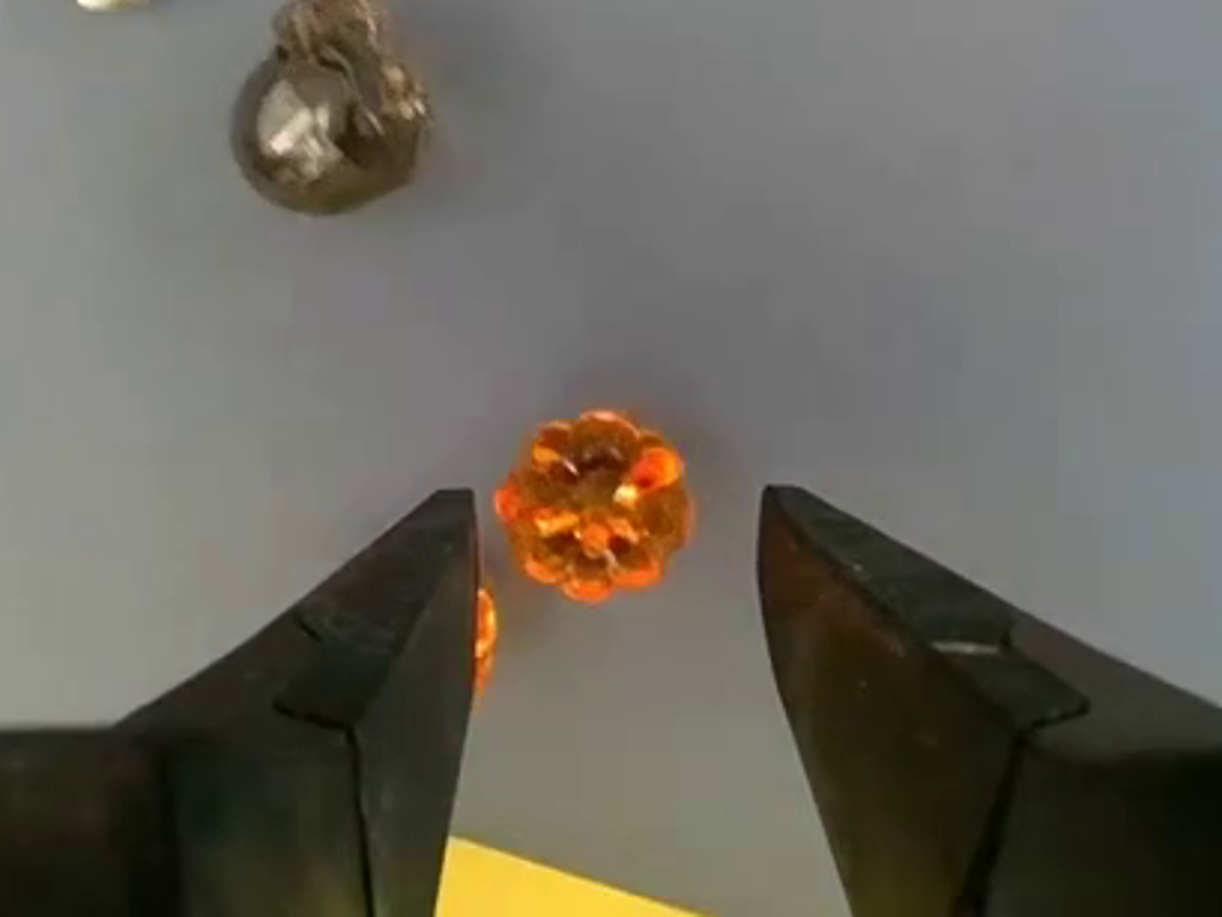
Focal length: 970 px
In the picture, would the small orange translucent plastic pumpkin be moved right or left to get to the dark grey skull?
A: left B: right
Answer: A
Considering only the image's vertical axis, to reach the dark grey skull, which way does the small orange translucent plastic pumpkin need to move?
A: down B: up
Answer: B
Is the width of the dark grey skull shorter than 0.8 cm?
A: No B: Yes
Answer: A
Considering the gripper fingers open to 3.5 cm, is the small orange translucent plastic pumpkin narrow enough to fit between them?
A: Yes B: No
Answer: A
